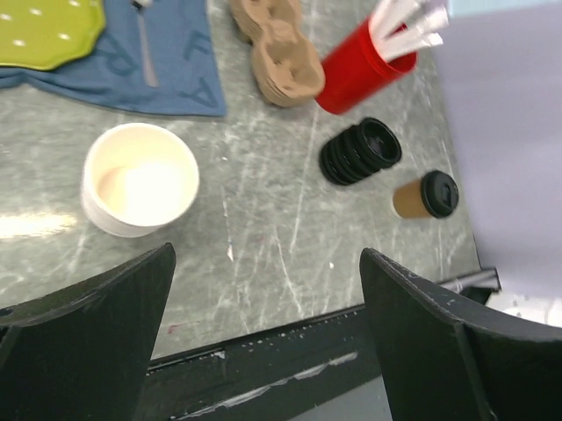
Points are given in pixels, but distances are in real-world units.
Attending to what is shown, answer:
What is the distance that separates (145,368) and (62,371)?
0.164ft

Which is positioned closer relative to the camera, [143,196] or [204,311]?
[143,196]

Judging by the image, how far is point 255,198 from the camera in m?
0.523

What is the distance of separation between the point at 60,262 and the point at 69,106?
0.623ft

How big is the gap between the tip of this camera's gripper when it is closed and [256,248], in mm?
362

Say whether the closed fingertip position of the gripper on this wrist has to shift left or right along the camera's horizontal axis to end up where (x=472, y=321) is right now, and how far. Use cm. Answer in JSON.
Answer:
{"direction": "right", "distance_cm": 4.7}

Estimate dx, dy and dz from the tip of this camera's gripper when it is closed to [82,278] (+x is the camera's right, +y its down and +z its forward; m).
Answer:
(-0.222, 0.058, 0.243)

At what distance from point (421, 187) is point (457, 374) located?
56.7 cm

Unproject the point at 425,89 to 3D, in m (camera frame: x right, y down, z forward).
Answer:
(0.341, -0.288, 0.799)

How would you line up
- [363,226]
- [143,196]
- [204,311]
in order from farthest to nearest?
[363,226], [204,311], [143,196]

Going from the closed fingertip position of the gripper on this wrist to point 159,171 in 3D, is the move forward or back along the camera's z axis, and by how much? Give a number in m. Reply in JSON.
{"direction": "forward", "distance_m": 0.201}

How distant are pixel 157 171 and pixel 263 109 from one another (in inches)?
10.37

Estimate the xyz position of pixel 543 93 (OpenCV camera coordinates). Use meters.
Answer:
(0.535, -0.242, 0.688)

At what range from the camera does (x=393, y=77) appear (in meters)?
0.525

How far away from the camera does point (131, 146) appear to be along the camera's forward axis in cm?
31.4

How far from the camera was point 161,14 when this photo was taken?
19.52 inches

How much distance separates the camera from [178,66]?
1.628ft

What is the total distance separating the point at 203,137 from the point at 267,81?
0.125m

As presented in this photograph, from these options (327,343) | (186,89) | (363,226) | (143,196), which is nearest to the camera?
(143,196)

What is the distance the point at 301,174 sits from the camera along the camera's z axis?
574mm

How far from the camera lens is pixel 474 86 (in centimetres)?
80.4

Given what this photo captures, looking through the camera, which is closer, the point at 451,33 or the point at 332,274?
the point at 332,274

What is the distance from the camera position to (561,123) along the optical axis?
0.669 metres

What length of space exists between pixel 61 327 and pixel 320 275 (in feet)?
1.648

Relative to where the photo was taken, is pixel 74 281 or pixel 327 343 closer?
pixel 74 281

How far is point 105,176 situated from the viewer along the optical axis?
34.2cm

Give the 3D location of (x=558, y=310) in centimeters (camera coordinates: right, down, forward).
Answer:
(36.7, 12.9, 44.9)
